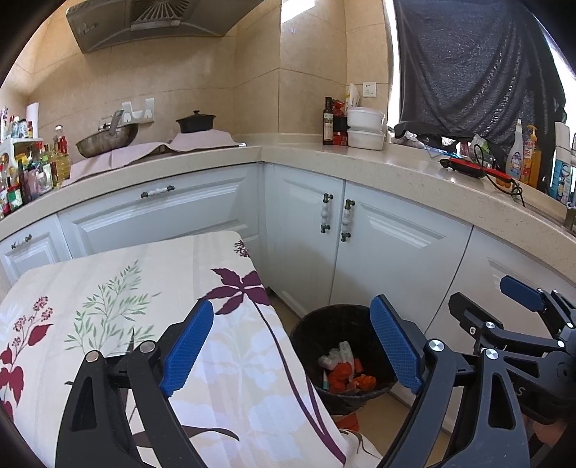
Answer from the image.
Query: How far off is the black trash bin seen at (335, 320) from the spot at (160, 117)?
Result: 127cm.
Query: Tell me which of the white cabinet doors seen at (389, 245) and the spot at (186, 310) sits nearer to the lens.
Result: The spot at (186, 310).
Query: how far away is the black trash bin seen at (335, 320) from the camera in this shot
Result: 55cm.
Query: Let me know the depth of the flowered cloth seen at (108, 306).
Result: 27cm.
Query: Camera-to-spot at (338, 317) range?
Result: 55cm.
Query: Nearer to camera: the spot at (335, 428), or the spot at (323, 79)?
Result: The spot at (335, 428).
